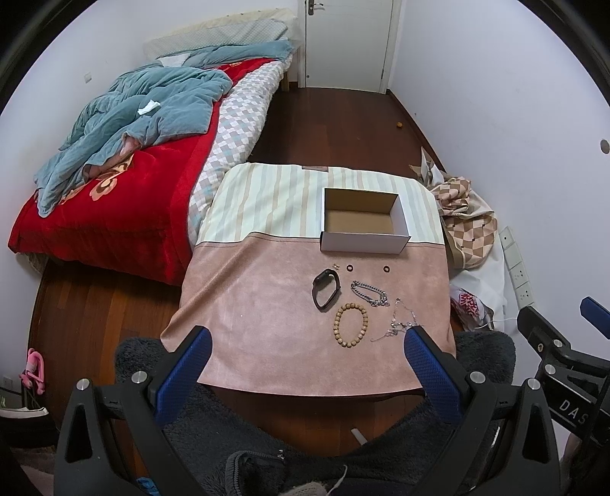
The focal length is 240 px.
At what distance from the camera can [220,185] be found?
590 mm

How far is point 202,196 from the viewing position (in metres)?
0.54

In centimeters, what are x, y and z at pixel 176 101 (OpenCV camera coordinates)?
(-49.6, -59.8, 63.9)

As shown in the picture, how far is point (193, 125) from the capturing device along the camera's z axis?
0.63 metres

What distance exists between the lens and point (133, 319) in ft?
2.67

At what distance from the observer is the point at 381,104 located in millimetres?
1816

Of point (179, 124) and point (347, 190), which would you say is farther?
point (179, 124)

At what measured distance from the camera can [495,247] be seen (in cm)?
76.7

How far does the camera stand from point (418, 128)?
4.883ft

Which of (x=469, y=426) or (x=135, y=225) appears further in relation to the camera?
(x=135, y=225)

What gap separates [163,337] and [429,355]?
47.6cm

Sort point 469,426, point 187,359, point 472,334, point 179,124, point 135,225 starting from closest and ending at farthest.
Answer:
point 469,426 → point 187,359 → point 472,334 → point 135,225 → point 179,124

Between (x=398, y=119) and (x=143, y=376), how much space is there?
87.38 inches

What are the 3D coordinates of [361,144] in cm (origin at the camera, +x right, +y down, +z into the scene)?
(37.1, -77.8, 142.8)

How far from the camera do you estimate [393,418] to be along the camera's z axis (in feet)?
2.23

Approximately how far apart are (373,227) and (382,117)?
5.516ft

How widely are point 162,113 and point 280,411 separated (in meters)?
1.16
